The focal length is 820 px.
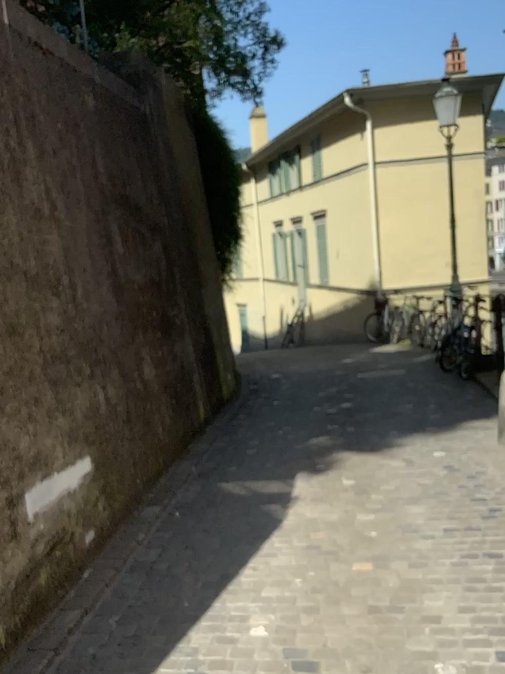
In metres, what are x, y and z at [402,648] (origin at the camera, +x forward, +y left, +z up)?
(2.97, -0.55, -1.14)

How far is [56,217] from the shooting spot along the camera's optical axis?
15.1 ft

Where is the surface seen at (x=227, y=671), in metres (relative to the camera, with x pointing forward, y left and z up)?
(2.87, 0.09, -1.19)

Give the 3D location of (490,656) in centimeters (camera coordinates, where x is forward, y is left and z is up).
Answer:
(287, -84, -113)

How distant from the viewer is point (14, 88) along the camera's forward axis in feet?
14.2

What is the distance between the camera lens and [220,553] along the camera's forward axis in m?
4.20

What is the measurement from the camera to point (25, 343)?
12.4 ft

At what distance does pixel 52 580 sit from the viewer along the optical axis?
11.8 ft

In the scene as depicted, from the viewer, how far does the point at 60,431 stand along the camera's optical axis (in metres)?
4.08

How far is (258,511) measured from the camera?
16.0ft

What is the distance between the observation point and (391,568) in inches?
150

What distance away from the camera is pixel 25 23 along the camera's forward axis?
4770 millimetres

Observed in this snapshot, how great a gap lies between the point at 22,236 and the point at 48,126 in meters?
1.13
